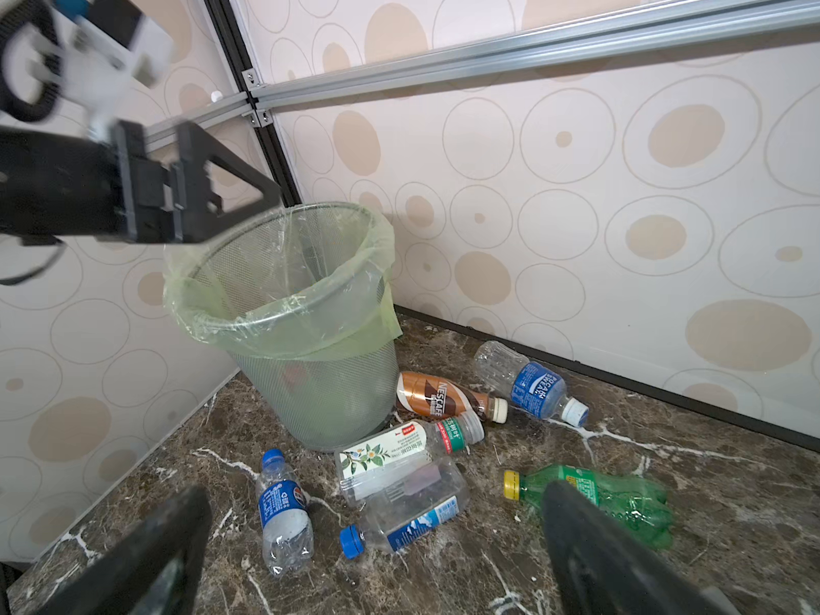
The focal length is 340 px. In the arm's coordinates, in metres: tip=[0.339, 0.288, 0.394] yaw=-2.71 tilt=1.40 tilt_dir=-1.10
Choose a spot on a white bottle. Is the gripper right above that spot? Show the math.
White bottle: at (289, 539)
Where the gripper would land: below the image
Error right in the image ≈ -0.175 m
Error up in the image ≈ 0.127 m
Image right, in the arm's axes = (cos(yaw), sin(yaw)) = (cos(-2.71), sin(-2.71)) = (-0.908, -0.418)
Image up, in the arm's axes = (-sin(yaw), cos(yaw)) = (0.418, -0.908)
Move = error right × image right + error up × image up = -0.175 × (-0.908, -0.418) + 0.127 × (0.418, -0.908) = (0.212, -0.042) m
Target = tip + move = (0.339, 0.288) + (0.212, -0.042) = (0.551, 0.246) m
Distance to move = √(0.212² + (-0.042)²) = 0.216 m
Lined up (within 0.02 m)? 0.216 ≥ 0.02, so no
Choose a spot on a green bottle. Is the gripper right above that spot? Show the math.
Green bottle: at (630, 498)
Where the gripper would land: below the image
Error right in the image ≈ 0.202 m
Error up in the image ≈ 0.126 m
Image right, in the arm's axes = (cos(yaw), sin(yaw)) = (cos(-2.71), sin(-2.71)) = (-0.908, -0.418)
Image up, in the arm's axes = (-sin(yaw), cos(yaw)) = (0.418, -0.908)
Move = error right × image right + error up × image up = 0.202 × (-0.908, -0.418) + 0.126 × (0.418, -0.908) = (-0.131, -0.199) m
Target = tip + move = (0.339, 0.288) + (-0.131, -0.199) = (0.208, 0.089) m
Distance to move = √((-0.131)² + (-0.199)²) = 0.238 m
Lined up (within 0.02 m)? 0.238 ≥ 0.02, so no
